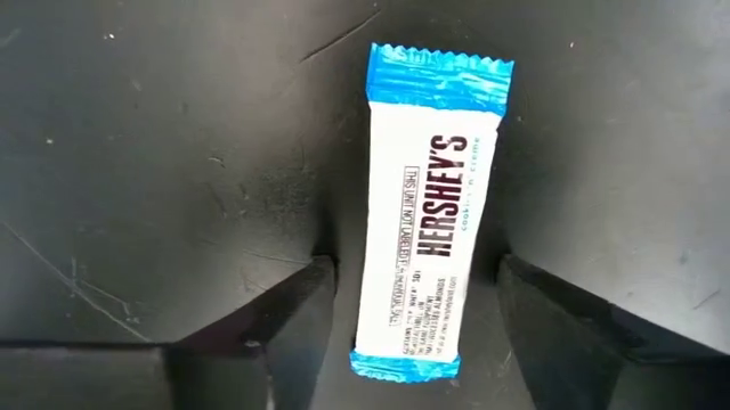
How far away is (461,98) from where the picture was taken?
8.1 cm

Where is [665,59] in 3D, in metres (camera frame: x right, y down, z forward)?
(0.068, -0.034, 0.084)

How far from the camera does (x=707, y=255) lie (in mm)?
101

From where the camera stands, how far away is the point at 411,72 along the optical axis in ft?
0.26

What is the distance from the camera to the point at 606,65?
0.277 ft

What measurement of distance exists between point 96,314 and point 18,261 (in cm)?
2.5

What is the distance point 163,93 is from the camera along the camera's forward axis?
8.7 centimetres

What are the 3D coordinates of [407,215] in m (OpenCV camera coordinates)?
(0.010, 0.002, 0.090)

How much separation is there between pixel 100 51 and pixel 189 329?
0.08 metres

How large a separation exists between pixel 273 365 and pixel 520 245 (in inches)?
2.79

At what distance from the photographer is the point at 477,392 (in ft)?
0.39

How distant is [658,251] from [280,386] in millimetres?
104

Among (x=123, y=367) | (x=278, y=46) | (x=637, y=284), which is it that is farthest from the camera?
(x=637, y=284)

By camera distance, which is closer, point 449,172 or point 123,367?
point 123,367

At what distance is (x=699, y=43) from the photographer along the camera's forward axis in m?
0.08

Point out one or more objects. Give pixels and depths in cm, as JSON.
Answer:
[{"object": "white-and-blue bar", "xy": [424, 211], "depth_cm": 8.9}]

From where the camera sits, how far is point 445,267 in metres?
0.09
